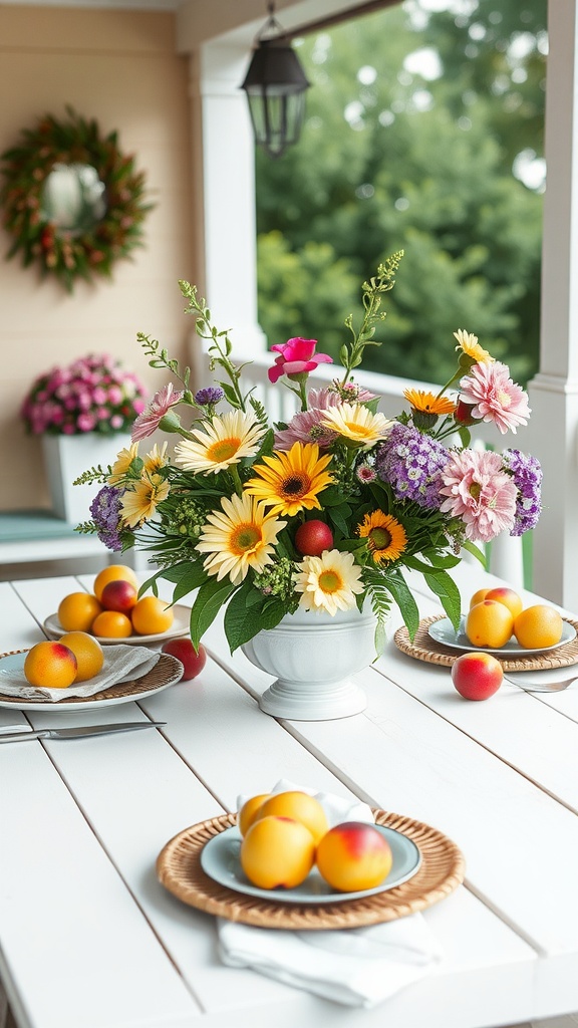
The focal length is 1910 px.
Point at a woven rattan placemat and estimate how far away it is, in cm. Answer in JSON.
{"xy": [307, 915], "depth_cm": 188.6}
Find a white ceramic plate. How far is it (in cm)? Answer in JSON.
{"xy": [314, 882], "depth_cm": 194.8}
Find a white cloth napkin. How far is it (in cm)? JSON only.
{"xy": [340, 948], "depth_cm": 185.3}
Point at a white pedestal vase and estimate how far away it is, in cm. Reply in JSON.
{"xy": [315, 665], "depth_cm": 245.2}
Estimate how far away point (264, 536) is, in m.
2.306
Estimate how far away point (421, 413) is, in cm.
240.3
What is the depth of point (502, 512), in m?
2.350
